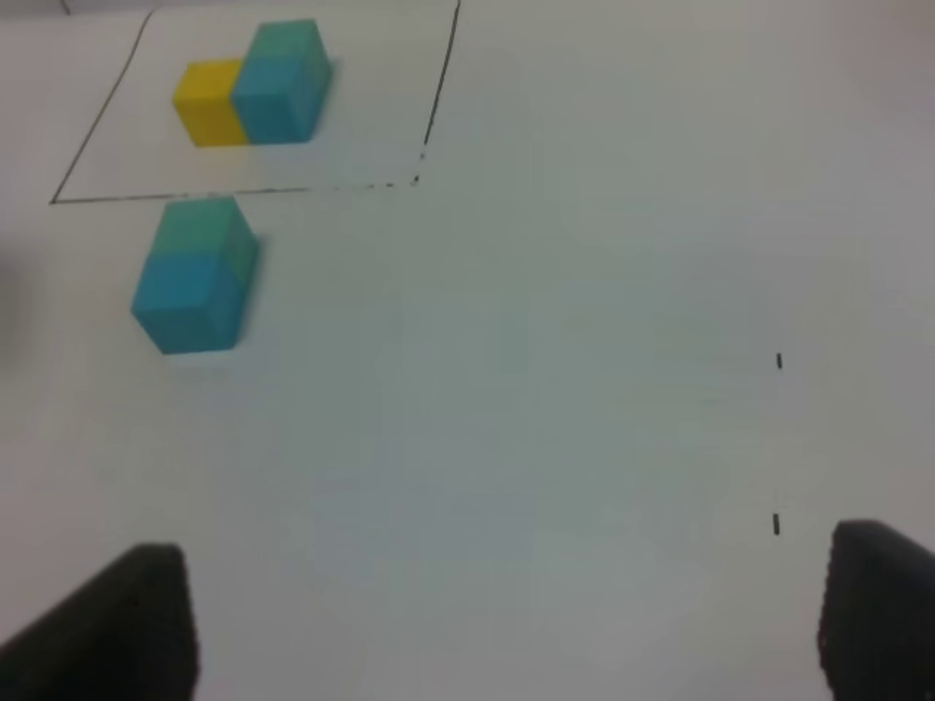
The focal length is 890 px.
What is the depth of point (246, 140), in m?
0.598
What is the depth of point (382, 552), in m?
0.404
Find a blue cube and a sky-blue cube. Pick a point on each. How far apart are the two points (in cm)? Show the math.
Blue cube: at (281, 88), depth ≈ 56.9 cm
Sky-blue cube: at (190, 295), depth ≈ 46.7 cm
Gap in the image plane ≈ 14.1 cm
Depth gap = 56.9 - 46.7 = 10.2 cm
Straight-line distance = √(gap in the image plane² + depth gap²) = √(14.1² + 10.2²) = 17.4 cm
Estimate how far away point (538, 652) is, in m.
0.366
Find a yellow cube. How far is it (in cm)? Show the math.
Position in the image: (202, 102)
Edge pixels: (205, 61), (212, 145)
Apparent size = √((212 - 205)² + (145 - 61)²) = 84 px
Actual size ≈ 5.5 cm
Depth = focal length · actual size / apparent size = 890 · 5.5 / 84 = 58.3 cm
